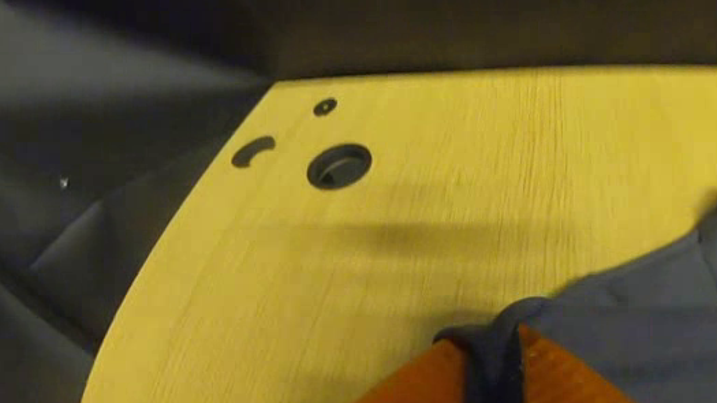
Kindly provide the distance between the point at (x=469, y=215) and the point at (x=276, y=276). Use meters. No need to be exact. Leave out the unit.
0.13
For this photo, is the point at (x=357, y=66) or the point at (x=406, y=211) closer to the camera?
point at (x=406, y=211)
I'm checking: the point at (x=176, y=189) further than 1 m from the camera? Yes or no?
No
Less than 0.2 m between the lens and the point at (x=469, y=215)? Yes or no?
No
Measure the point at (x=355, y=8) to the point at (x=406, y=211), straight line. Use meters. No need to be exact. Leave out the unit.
0.18
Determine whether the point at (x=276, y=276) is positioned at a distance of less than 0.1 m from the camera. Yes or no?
No
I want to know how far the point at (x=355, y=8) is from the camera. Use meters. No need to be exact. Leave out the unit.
0.31
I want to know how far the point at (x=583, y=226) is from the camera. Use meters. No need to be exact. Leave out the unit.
0.23
